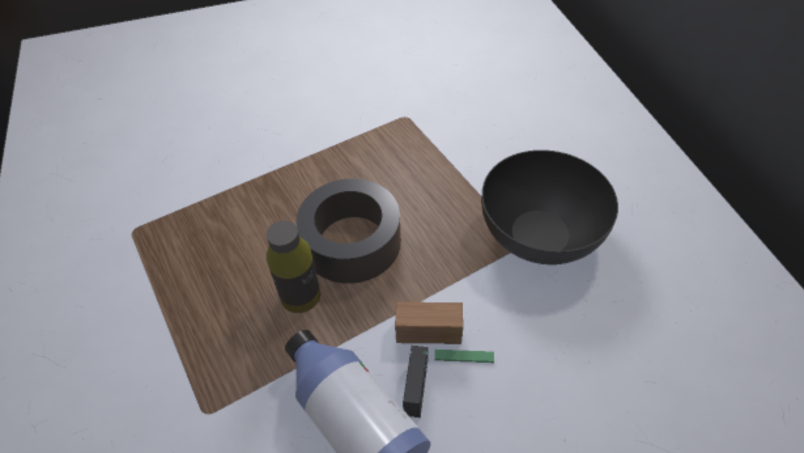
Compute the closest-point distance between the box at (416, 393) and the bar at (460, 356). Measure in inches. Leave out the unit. 0.3
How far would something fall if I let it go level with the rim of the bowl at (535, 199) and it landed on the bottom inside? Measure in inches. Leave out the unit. 2.5
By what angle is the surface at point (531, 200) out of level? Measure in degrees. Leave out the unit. 36
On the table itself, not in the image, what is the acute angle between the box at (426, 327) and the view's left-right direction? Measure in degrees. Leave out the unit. 2
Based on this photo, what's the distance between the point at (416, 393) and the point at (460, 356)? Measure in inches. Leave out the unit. 2.9
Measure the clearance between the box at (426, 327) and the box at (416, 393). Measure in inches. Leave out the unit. 0.7
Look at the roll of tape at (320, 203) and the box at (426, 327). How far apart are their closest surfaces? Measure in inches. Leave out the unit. 2.3
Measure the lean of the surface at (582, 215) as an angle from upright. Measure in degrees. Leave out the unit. 48
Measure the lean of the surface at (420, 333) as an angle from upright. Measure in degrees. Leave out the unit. 1
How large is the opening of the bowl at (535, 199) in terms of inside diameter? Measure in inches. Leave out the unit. 5.7
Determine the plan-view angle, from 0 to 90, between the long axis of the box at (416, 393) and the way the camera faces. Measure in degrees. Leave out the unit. 10
